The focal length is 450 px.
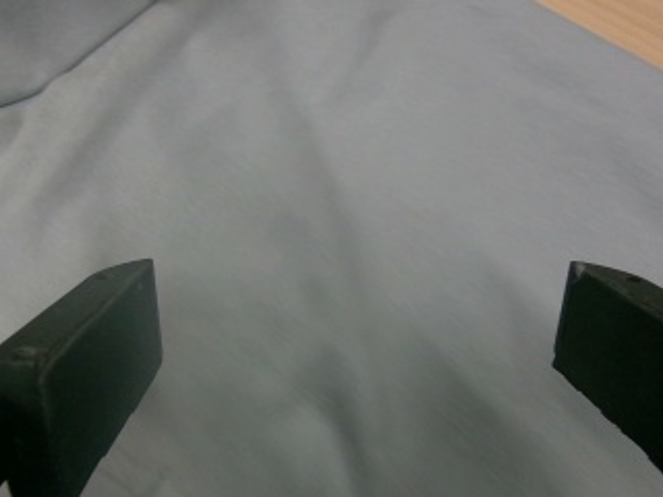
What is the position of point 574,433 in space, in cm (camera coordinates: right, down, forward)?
(6.9, 5.2, 12.9)

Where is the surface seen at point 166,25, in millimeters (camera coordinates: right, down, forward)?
(-64, -87, 172)

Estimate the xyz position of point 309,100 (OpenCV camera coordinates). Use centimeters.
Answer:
(-0.8, -5.4, 16.3)

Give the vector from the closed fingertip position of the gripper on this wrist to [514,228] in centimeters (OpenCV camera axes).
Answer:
(5.5, -1.3, 3.7)

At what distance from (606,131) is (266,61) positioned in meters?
0.127

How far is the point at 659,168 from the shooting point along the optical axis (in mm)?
160

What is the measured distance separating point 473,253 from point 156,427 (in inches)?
4.29

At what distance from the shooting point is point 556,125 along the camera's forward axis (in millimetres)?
165

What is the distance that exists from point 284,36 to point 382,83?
1.69 inches

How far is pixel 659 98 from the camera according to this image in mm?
172

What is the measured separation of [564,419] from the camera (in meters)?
0.130

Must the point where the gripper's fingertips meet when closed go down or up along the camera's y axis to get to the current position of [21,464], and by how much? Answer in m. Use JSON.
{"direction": "down", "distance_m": 0.023}

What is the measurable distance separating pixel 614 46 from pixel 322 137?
126mm

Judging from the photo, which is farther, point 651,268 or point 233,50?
point 233,50

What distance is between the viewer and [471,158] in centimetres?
15.8

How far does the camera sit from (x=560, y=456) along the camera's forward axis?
0.127m

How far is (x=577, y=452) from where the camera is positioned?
127mm

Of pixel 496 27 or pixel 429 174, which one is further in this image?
pixel 496 27

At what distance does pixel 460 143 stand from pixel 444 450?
0.101m

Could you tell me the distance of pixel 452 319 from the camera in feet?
0.455

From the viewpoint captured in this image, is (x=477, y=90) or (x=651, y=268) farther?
(x=477, y=90)

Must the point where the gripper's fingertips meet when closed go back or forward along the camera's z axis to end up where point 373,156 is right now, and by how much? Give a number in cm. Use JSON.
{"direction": "forward", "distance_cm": 4.3}

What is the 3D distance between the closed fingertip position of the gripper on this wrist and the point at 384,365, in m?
0.036

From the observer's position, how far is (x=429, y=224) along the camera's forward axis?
0.488ft

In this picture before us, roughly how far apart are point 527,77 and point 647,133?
4.7 cm
